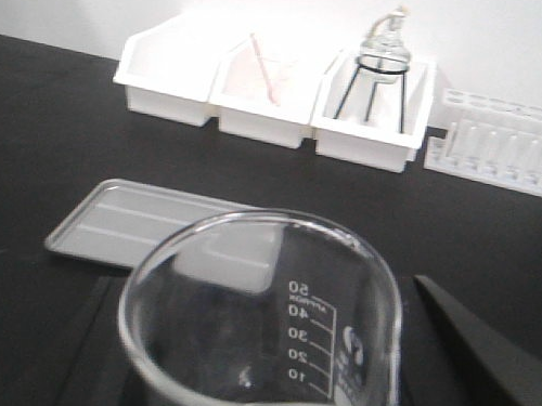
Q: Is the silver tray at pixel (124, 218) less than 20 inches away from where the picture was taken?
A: no
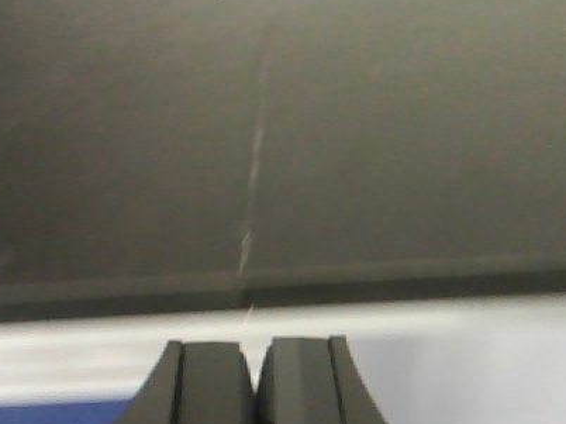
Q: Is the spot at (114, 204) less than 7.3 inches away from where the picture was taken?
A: no
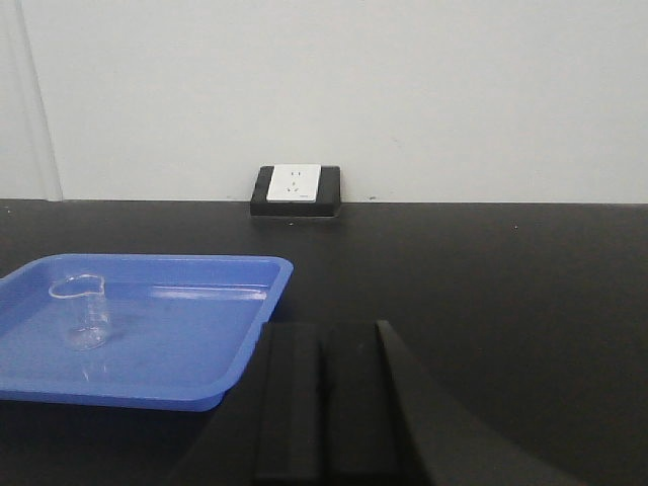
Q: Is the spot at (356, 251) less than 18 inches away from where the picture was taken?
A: no
